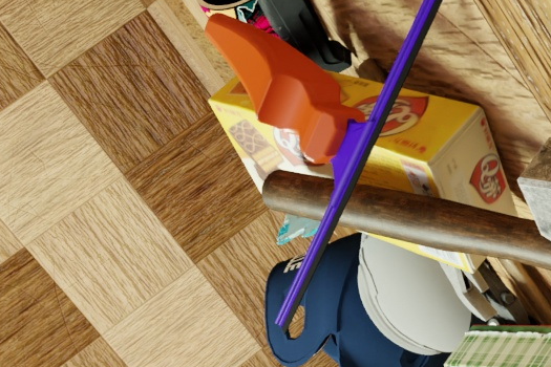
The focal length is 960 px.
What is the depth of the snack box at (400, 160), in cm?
71.3
